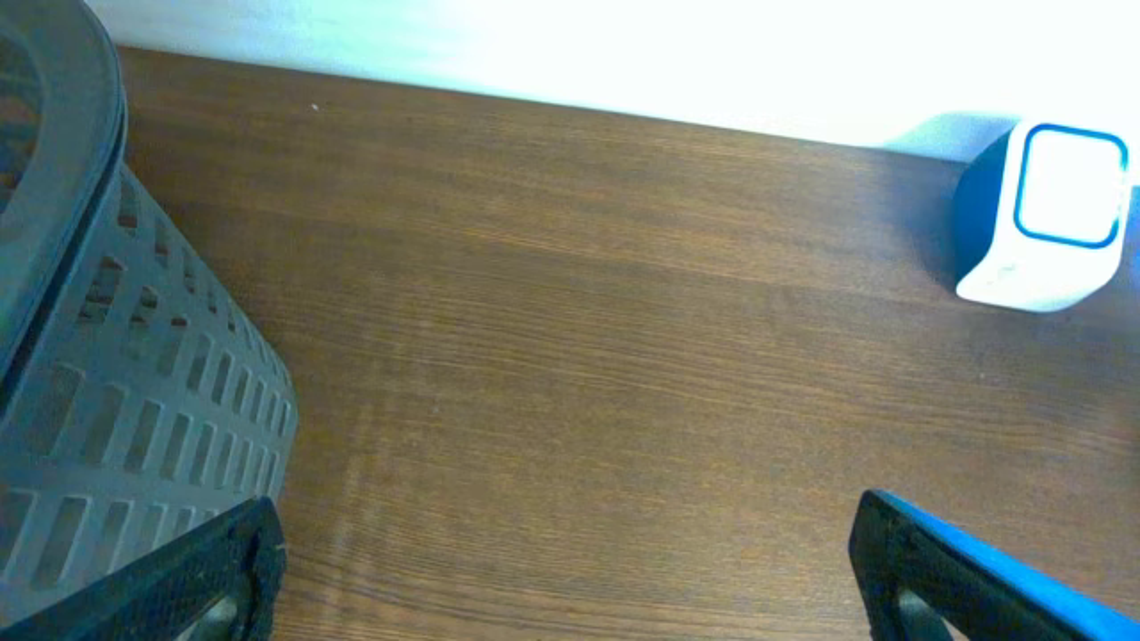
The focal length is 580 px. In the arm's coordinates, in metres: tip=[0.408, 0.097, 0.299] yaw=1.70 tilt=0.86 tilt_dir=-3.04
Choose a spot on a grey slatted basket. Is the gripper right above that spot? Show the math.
Grey slatted basket: at (148, 399)
Where the gripper would land: (552, 558)
Gap right in the picture ≈ -0.158 m
Gap up in the picture ≈ 0.053 m
Picture right, in the arm's axes = (cos(yaw), sin(yaw)) = (cos(1.70), sin(1.70)) = (-0.129, 0.992)
Picture up, in the arm's axes = (-sin(yaw), cos(yaw)) = (-0.992, -0.129)
Move = gap right * picture right + gap up * picture up = -0.158 * (-0.129, 0.992) + 0.053 * (-0.992, -0.129) = (-0.032, -0.164) m
Target = tip + move = (0.408, 0.097) + (-0.032, -0.164) = (0.376, -0.067) m
Length of the move = sqrt((-0.032)^2 + (-0.164)^2) = 0.167 m
Lined up (within 0.02 m)? 0.167 >= 0.02, so no
